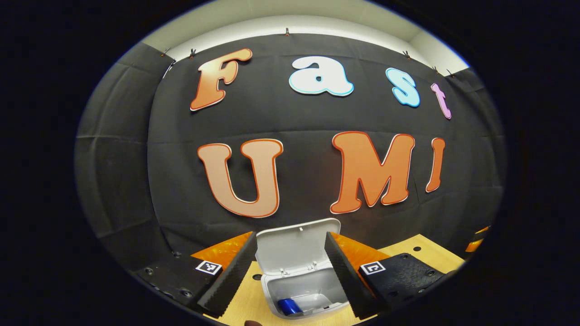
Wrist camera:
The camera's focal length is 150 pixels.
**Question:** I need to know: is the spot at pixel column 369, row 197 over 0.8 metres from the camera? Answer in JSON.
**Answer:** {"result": false}

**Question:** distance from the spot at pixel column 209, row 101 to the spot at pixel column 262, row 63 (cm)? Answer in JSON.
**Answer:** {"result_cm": 26.1}

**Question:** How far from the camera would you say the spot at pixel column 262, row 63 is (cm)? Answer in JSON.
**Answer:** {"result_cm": 40.7}

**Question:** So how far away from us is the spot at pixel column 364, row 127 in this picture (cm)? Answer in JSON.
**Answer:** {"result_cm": 43.1}

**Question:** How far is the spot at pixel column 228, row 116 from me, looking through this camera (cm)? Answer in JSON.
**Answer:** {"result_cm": 43.3}

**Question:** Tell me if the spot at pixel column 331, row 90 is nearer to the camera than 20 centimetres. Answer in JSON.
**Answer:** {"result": false}

